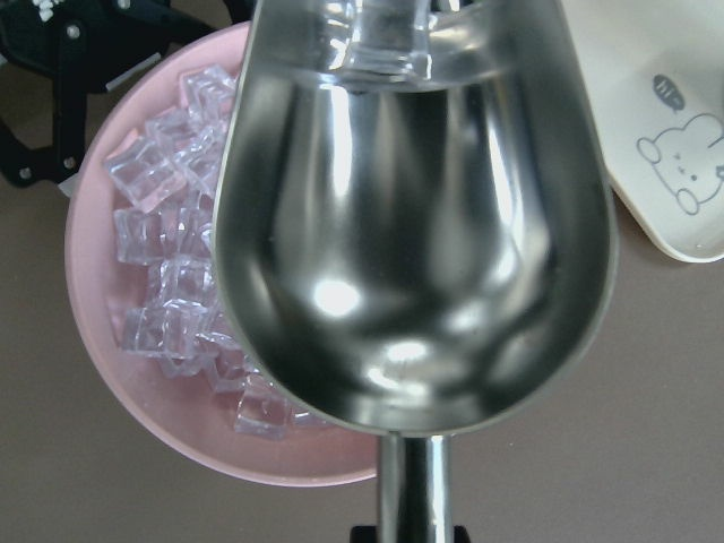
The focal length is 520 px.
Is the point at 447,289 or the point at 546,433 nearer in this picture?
the point at 447,289

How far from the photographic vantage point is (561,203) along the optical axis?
141 millimetres

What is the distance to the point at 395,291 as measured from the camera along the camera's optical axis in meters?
0.143

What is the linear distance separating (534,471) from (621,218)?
16.5 cm

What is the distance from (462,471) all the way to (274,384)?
0.211 metres

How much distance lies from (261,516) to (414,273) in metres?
0.206

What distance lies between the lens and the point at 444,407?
4.98 inches

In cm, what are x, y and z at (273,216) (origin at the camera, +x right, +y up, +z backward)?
(-2.4, 1.4, -13.8)

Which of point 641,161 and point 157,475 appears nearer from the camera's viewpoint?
point 157,475

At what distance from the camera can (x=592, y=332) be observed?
133mm

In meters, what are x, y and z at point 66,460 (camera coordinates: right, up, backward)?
(-0.161, -0.103, -0.282)

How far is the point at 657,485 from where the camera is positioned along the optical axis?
0.306 m

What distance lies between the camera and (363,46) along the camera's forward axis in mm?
149

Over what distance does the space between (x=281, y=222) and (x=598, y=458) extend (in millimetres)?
262

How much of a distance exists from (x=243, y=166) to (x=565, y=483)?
269 mm

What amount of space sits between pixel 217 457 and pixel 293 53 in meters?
0.148

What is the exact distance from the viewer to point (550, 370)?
132 millimetres

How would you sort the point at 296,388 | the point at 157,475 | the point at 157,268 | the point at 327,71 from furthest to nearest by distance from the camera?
the point at 157,475 → the point at 157,268 → the point at 327,71 → the point at 296,388

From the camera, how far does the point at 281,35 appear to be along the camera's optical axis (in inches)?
5.48

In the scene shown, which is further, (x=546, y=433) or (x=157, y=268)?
(x=546, y=433)

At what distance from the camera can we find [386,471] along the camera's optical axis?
0.373ft

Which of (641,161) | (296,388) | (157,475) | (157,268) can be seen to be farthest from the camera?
(641,161)

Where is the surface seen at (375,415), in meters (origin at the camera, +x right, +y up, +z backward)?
(0.003, -0.034, -0.123)
